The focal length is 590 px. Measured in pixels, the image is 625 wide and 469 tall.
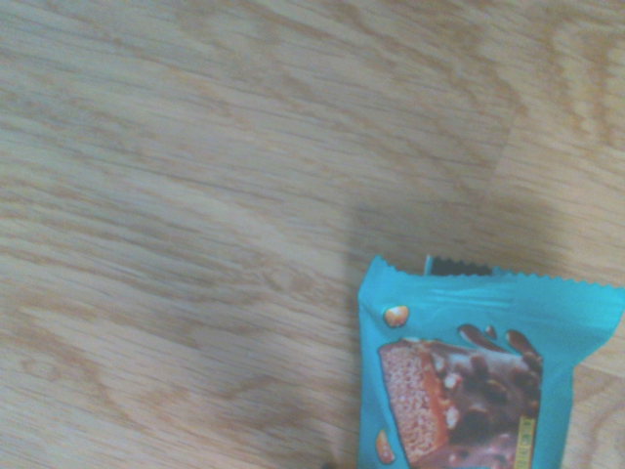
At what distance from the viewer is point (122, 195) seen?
0.138 meters

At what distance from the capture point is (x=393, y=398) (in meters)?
0.128

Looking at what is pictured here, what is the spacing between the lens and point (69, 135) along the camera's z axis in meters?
0.137

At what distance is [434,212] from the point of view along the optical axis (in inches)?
5.46

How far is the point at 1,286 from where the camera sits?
140mm

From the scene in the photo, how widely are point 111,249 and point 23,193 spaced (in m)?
0.024

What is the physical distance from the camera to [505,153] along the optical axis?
0.452 feet

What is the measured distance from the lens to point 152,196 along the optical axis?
5.45 inches

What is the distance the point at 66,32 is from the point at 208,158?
1.66 inches

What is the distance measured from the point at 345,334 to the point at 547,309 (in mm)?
45

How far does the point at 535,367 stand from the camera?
0.125m

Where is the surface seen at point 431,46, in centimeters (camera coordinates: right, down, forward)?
(2.7, -4.2, 13.6)

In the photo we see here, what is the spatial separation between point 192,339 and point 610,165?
0.347 ft

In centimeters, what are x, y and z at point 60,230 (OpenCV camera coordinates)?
(-5.9, 0.0, 13.9)

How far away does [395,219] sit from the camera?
5.47 inches

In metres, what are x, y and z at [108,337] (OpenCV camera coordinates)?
(-0.048, 0.026, 0.141)

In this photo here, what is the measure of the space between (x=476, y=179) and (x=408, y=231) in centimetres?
2.0

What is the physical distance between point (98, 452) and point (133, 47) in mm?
96
